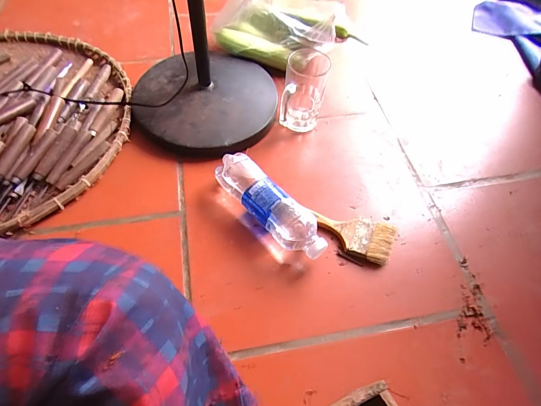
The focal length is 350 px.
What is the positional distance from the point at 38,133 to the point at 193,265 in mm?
340

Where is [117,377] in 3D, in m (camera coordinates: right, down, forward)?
(-0.116, 0.132, 0.264)

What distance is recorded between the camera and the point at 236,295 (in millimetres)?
480

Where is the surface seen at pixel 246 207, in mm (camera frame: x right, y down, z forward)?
(-37, 7, 527)

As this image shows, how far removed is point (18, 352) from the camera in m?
0.26

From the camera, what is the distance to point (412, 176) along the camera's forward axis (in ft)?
2.05

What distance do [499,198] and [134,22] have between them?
34.29 inches

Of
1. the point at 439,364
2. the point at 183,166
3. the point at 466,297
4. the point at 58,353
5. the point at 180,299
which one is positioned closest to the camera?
the point at 58,353

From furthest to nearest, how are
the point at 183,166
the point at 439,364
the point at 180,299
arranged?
the point at 183,166 → the point at 439,364 → the point at 180,299

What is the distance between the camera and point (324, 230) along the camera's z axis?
544mm

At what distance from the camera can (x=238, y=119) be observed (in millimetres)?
622

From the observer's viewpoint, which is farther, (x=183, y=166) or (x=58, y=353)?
(x=183, y=166)

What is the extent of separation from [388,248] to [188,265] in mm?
298

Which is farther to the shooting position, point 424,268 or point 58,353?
point 424,268

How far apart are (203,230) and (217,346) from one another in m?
0.22

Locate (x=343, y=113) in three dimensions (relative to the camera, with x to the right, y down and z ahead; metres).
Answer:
(0.148, -0.182, 0.707)

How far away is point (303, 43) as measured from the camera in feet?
2.33

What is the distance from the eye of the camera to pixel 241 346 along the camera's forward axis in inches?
17.53

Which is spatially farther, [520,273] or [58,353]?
[520,273]

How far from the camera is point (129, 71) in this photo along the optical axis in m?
0.79

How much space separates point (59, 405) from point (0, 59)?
0.77 meters

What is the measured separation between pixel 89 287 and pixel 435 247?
48.7cm

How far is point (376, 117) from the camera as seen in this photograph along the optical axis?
70.4 cm
